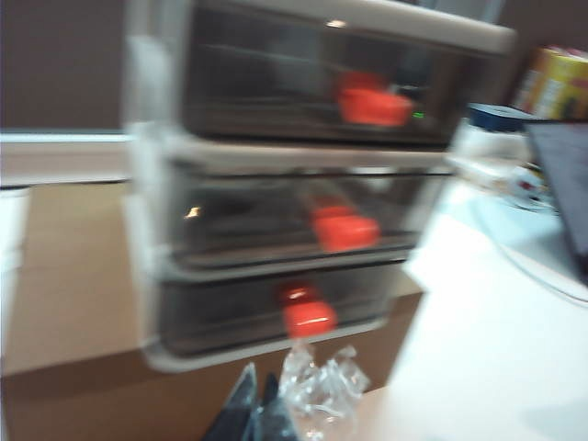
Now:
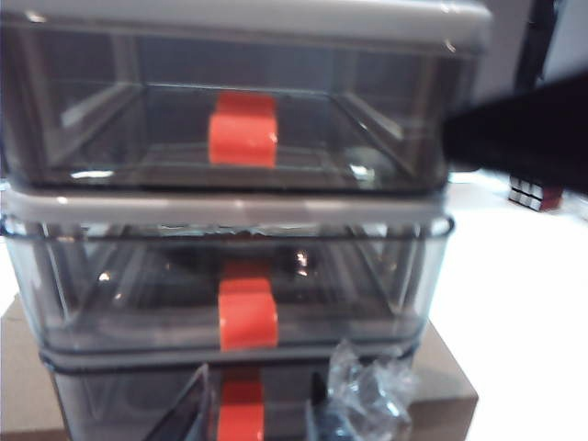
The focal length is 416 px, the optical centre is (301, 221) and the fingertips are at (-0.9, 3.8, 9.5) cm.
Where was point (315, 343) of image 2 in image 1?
[357, 255]
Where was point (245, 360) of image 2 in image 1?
[319, 267]
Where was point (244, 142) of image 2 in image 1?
[374, 108]
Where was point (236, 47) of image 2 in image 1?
[361, 40]
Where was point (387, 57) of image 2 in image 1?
[441, 53]
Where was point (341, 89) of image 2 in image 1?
[402, 71]
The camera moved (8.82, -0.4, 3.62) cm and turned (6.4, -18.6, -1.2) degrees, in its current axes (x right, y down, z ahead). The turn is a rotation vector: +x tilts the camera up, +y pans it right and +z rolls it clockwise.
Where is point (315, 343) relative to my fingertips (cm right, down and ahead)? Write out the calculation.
Same point in image 1: (357, 255)
Lens distortion: small
Without the rotation = (357, 255) rotated by (-6.4, 18.6, 1.2) degrees = (507, 312)
Parallax in x = 507 − 315 = 192 px
Pixels from centre = 507 − 301 = 206 px
Depth = (focal length × move right − pixels from centre × move ahead) ÷ parallax = (416 × 8.82 − 206 × 3.62) ÷ 192 = (3669.12 − 745.72) ÷ 192 = 2923.4 ÷ 192 = 15.2 cm
Right of the camera = (x − centre x) × depth ÷ focal length = (315 − 301) × 15.2 ÷ 416 = 0.5 cm
Down from the camera = (y − centre y) × depth ÷ focal length = (343 − 221) × 15.2 ÷ 416 = 4.5 cm
Offset = (right, down, depth) − fingertips = (0.5, 4.5, 15.2) − (-0.9, 3.8, 9.5) = (1.4, 0.7, 5.7) cm
Is that point where the fingertips would close? no
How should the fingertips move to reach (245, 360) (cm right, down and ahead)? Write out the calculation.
Same point in image 1: (319, 267)
Lens distortion: small
Without the rotation = (319, 267) rotated by (-6.4, 18.6, 1.2) degrees = (462, 322)
Parallax in x = 462 − 245 = 217 px
Pixels from centre = 462 − 301 = 161 px
Depth = (focal length × move right − pixels from centre × move ahead) ÷ parallax = (416 × 8.82 − 161 × 3.62) ÷ 217 = (3669.12 − 582.82) ÷ 217 = 3086.3 ÷ 217 = 14.2 cm
Right of the camera = (x − centre x) × depth ÷ focal length = (245 − 301) × 14.2 ÷ 416 = -1.9 cm
Down from the camera = (y − centre y) × depth ÷ focal length = (360 − 221) × 14.2 ÷ 416 = 4.7 cm
Offset = (right, down, depth) − fingertips = (-1.9, 4.7, 14.2) − (-0.9, 3.8, 9.5) = (-1.0, 0.9, 4.7) cm
Is that point where the fingertips would close? no
